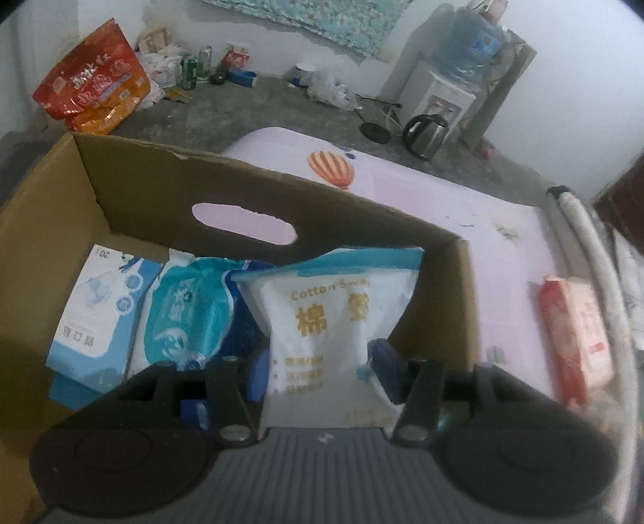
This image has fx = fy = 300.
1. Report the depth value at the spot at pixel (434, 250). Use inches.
7.7 inches.
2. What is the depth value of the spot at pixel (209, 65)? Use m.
1.102 meters.
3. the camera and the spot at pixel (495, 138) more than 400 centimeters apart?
Nope.
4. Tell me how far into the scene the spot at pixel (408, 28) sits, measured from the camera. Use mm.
1059 millimeters.
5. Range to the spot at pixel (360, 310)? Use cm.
13.0 centimeters.
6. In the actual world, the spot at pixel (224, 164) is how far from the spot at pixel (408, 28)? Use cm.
148.5 centimeters.
